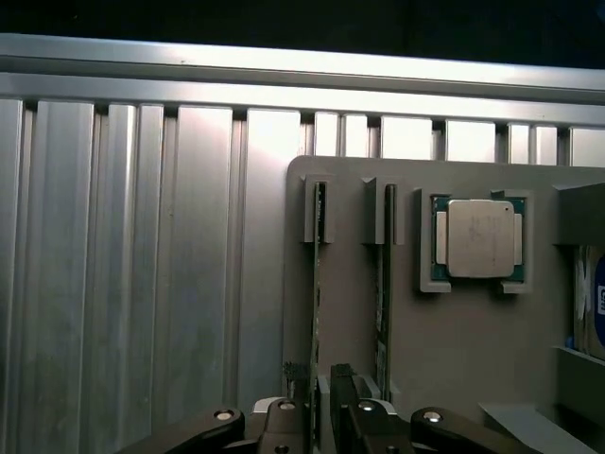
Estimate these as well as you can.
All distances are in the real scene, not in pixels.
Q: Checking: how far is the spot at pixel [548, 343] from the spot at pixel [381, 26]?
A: 1.086m.
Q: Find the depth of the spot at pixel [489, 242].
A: 0.201m.
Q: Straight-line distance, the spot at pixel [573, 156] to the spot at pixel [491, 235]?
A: 0.085m.
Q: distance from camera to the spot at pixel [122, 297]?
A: 0.211m.
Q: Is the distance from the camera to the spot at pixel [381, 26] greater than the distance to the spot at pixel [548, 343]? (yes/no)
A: Yes.
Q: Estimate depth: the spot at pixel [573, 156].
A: 0.227m.
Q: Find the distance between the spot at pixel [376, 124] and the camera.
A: 0.225m.
